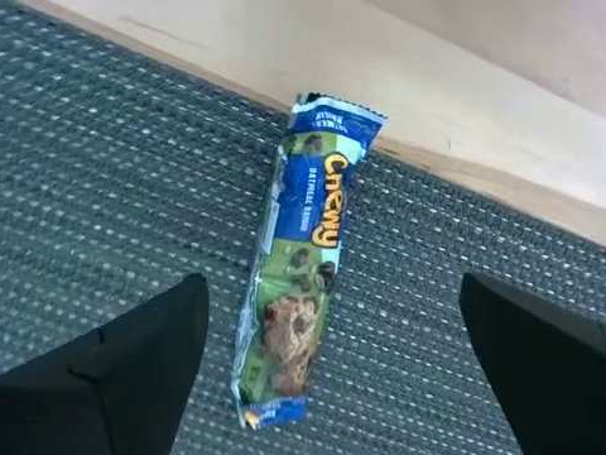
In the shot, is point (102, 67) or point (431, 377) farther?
point (431, 377)

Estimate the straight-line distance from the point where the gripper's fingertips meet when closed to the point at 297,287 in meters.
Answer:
0.041

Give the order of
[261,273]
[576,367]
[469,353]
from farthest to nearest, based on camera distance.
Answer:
[469,353], [261,273], [576,367]

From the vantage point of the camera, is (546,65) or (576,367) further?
(546,65)

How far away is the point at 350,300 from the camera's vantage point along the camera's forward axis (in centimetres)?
17.3

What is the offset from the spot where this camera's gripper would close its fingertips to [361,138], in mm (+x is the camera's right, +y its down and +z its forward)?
(9, -48, 32)

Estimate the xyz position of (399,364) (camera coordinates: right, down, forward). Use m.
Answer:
(0.043, 0.060, 0.181)

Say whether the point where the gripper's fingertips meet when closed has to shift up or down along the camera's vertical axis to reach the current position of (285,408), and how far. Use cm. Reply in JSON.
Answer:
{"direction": "down", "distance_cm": 5.4}

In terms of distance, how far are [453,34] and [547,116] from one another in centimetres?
4.8

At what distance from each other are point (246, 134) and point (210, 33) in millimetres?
38

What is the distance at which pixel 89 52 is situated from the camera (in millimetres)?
149

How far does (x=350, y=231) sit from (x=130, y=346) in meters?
0.111

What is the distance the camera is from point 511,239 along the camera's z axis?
0.166 m

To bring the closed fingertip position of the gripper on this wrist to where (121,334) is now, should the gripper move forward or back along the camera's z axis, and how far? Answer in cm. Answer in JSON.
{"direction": "back", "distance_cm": 3.9}

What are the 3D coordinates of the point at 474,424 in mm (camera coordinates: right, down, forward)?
(79, 91, 189)

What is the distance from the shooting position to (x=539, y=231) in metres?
0.165

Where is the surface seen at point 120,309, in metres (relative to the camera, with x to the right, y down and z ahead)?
(-0.077, 0.035, 0.174)

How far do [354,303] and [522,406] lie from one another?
0.093 meters

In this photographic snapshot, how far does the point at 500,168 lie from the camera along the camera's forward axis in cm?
15.9

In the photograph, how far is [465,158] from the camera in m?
0.158

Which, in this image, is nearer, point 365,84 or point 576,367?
point 576,367

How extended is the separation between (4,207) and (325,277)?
5.16 inches

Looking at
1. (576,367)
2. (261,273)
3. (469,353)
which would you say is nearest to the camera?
(576,367)

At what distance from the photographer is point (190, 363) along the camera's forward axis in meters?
0.090

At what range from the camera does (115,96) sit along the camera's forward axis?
154 mm

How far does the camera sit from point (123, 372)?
0.063m

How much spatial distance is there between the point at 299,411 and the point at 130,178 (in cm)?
11.4
